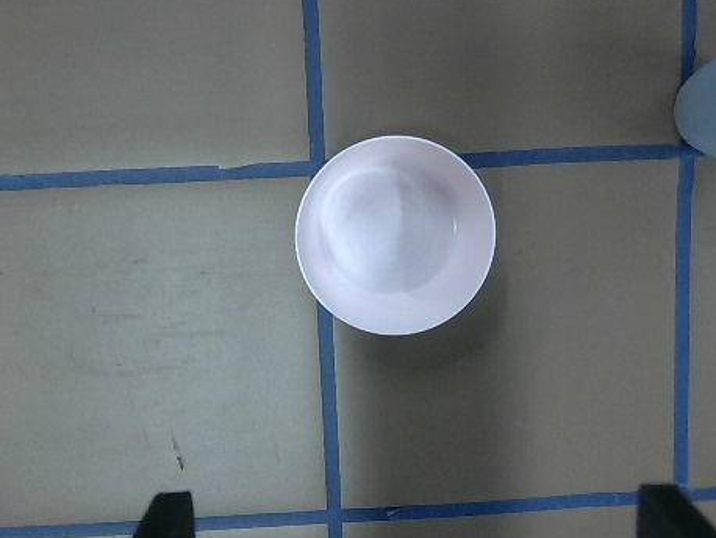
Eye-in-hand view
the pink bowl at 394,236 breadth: 12.2 cm
